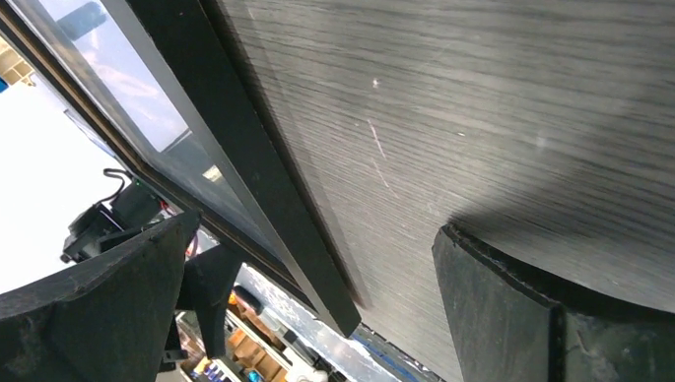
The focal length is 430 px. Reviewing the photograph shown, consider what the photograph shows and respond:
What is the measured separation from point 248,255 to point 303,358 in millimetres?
785

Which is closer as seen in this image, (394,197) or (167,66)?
(167,66)

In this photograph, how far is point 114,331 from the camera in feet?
0.32

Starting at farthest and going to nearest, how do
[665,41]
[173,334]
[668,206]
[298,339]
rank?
[298,339]
[173,334]
[668,206]
[665,41]

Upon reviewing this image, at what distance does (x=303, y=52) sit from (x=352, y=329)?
0.26m

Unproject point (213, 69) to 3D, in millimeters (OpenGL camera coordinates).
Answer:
(-44, 43, -148)

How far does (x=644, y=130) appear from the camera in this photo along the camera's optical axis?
7.7 cm

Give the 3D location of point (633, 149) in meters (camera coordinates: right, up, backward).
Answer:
(0.055, 0.008, -0.081)

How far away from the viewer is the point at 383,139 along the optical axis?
13.4 cm

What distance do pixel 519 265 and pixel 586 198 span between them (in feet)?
0.07

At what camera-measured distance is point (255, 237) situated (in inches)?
14.99

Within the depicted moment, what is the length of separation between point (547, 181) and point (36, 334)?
0.11 metres

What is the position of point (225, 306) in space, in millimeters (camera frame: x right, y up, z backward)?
(-110, -113, -414)

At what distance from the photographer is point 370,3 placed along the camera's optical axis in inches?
3.74

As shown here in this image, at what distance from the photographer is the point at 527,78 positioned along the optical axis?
8.4cm

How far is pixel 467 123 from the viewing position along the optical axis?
104 mm

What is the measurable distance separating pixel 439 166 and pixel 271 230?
0.389ft

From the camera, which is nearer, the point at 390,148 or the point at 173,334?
the point at 390,148

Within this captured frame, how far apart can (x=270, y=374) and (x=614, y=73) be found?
4324 millimetres

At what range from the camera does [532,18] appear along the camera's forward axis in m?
0.07

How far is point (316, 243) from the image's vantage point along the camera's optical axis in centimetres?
24.8

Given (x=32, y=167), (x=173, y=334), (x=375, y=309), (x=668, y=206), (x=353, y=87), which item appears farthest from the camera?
(x=32, y=167)

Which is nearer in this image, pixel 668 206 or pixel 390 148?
pixel 668 206
